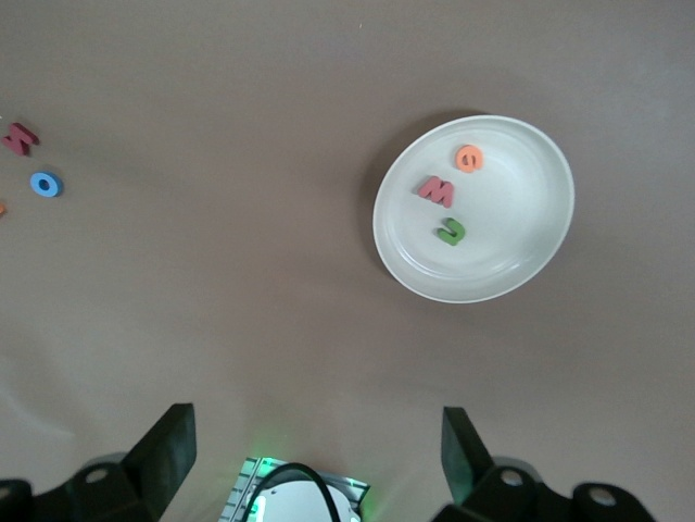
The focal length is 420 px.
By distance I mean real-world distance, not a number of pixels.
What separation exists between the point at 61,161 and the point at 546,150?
1.538 ft

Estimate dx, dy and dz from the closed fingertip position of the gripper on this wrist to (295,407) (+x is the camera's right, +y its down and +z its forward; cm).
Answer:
(-6.3, 13.6, 40.4)

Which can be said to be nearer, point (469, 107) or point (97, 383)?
point (469, 107)

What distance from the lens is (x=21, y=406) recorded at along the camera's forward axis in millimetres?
561

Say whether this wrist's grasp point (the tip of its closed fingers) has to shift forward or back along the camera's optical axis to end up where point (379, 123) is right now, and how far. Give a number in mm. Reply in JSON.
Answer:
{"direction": "forward", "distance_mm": 233}

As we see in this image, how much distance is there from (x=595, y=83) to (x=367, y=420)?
0.476m

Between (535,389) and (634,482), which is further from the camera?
(634,482)

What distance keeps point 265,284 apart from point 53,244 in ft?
0.758

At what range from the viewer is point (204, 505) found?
66.6 cm

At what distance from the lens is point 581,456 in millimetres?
619

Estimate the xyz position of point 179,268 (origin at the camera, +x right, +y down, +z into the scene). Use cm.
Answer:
(-19.0, 0.6, 46.7)

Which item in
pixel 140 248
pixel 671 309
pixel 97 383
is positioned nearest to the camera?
pixel 140 248

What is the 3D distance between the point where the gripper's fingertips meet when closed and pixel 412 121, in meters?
0.310

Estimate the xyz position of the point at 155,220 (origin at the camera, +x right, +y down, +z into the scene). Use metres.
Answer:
(-0.204, -0.045, 0.440)

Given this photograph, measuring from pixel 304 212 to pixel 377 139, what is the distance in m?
0.105

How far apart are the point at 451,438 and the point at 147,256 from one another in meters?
0.419

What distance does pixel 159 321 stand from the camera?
500 mm

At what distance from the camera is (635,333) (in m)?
0.516

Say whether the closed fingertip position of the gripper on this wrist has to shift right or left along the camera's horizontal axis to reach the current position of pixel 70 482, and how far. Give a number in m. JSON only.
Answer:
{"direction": "left", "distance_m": 0.058}

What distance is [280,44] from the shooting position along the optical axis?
364mm

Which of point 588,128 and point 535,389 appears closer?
point 588,128

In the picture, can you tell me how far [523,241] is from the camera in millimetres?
446

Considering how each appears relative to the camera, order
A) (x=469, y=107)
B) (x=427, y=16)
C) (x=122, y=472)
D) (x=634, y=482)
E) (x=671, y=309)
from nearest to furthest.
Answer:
(x=122, y=472), (x=427, y=16), (x=469, y=107), (x=671, y=309), (x=634, y=482)

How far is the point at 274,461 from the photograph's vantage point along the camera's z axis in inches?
24.41

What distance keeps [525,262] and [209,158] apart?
0.345 metres

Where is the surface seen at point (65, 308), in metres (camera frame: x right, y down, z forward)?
(-0.335, 0.054, 0.490)

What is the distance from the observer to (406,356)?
0.528m
